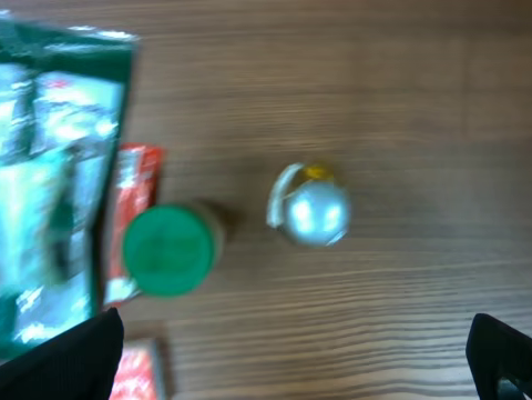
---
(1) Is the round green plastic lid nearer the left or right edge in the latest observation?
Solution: left
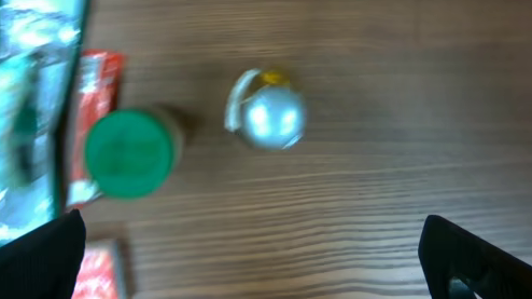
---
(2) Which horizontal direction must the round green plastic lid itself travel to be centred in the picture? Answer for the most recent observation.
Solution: right
